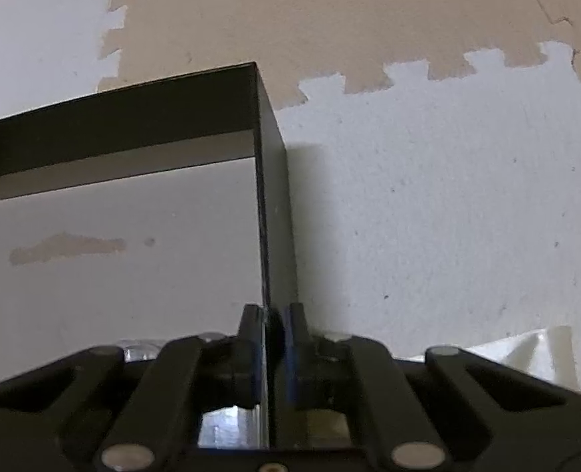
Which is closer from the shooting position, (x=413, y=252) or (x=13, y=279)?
(x=413, y=252)

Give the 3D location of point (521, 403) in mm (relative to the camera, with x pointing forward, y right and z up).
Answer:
(71, 37, -28)

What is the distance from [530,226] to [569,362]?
6.7 cm

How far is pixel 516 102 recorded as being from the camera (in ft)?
0.780

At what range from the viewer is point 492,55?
25.0cm

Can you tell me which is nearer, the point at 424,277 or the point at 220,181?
the point at 424,277

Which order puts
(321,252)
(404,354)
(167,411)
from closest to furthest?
(167,411), (404,354), (321,252)

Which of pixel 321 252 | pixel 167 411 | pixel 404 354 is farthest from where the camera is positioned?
pixel 321 252

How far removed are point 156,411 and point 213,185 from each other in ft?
0.612

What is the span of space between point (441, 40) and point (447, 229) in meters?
0.116

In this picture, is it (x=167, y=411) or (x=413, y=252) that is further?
(x=413, y=252)

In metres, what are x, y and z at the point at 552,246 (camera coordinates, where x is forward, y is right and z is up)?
(0.208, 0.122, -0.007)

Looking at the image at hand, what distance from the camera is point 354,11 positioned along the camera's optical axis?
27.8cm

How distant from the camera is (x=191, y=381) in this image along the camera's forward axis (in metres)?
0.079

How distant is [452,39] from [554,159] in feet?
0.303

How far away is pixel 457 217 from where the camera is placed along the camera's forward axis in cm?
22.1

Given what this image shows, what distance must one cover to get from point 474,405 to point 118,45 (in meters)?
0.316

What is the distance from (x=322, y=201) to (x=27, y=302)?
0.544 ft

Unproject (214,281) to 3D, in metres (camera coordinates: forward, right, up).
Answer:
(0.227, -0.035, -0.021)

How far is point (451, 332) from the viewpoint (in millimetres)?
203

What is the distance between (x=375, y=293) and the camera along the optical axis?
216 mm

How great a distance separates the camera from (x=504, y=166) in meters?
0.226

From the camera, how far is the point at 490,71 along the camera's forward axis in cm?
24.7
